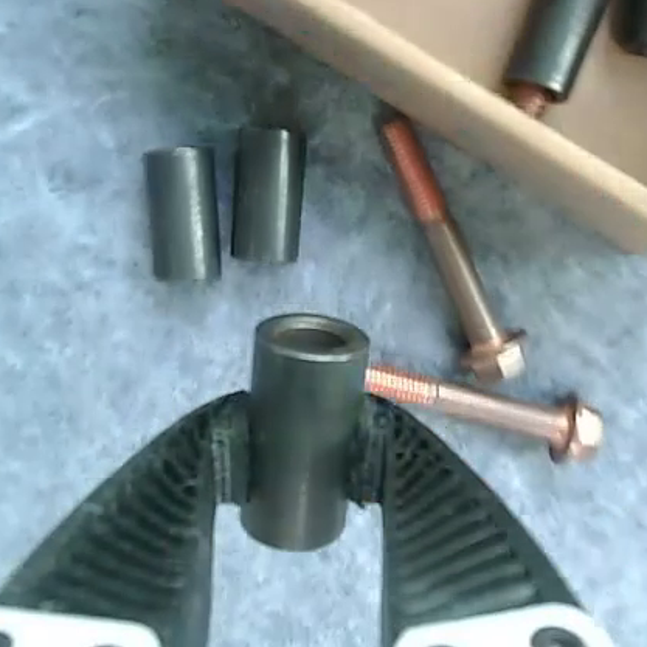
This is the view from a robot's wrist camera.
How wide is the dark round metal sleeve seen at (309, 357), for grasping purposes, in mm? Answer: About 16 mm.
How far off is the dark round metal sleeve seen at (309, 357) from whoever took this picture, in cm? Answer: About 11 cm.
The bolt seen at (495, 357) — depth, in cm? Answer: About 18 cm.
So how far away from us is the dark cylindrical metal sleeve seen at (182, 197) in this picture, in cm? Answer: About 18 cm.
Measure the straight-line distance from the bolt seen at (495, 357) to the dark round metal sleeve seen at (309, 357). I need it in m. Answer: About 0.09 m.
